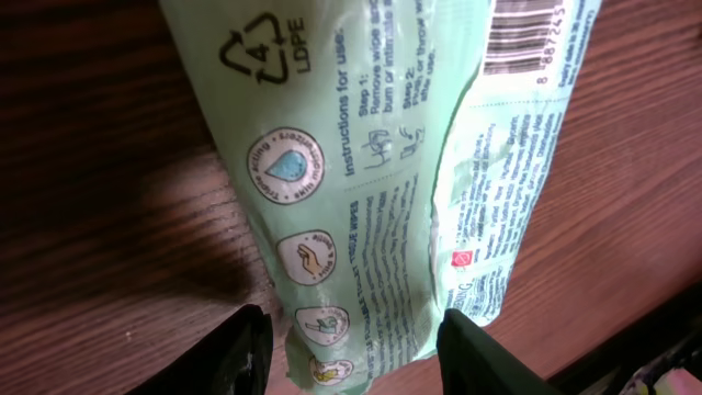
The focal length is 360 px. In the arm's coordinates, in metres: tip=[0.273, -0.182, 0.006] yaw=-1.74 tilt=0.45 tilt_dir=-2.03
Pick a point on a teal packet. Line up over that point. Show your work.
Teal packet: pixel (384, 103)
Going straight down, the gripper lands at: (348, 324)
Error right in the image: about 0.005 m
Error up in the image: about 0.061 m
Image right, in the arm's axes = (cos(yaw), sin(yaw)) = (cos(-1.74), sin(-1.74)) = (-0.168, -0.986)
Image up, in the arm's axes = (-sin(yaw), cos(yaw)) = (0.986, -0.168)
Move = error right * image right + error up * image up = 0.005 * (-0.168, -0.986) + 0.061 * (0.986, -0.168) = (0.059, -0.015) m
Goal = tip + move = (0.273, -0.182) + (0.059, -0.015) = (0.332, -0.197) m
Length of the move = sqrt(0.059^2 + (-0.015)^2) = 0.061 m
Lined up before moving (within 0.02 m)? 0.061 >= 0.02, so no
